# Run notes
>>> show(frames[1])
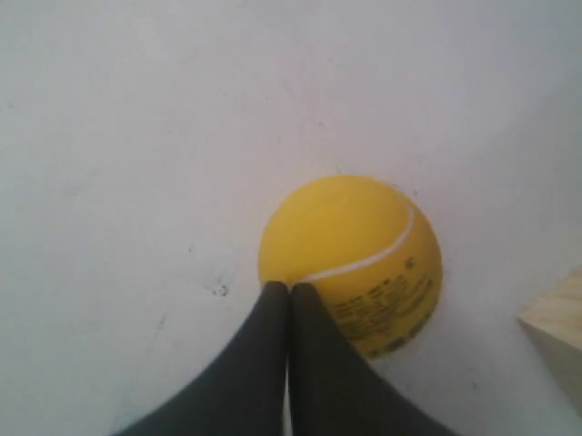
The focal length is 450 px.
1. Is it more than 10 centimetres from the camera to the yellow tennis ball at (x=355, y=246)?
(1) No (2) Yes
2
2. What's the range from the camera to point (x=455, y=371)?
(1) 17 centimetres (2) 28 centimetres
1
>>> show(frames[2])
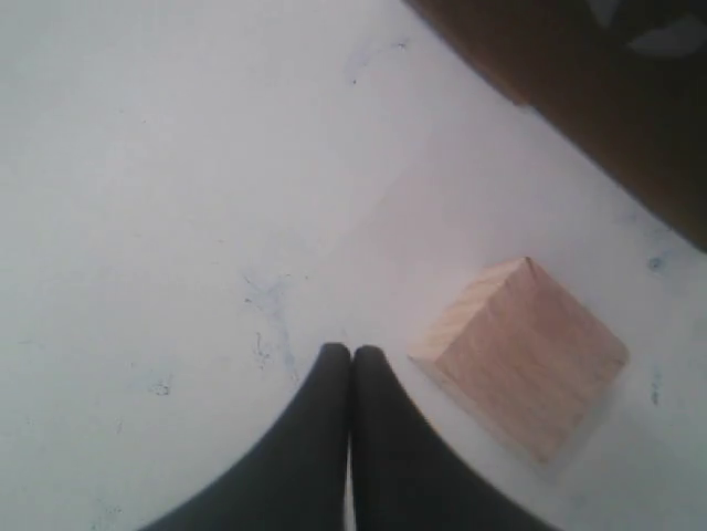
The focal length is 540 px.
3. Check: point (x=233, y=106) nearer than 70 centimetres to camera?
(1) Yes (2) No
1
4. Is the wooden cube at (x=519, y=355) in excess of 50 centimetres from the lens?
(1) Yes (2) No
2
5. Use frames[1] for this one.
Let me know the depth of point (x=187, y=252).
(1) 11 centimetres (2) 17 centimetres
2
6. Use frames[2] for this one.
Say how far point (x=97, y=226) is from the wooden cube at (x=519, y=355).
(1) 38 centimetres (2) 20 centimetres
2
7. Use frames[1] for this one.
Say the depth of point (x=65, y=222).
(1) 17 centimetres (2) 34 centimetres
1
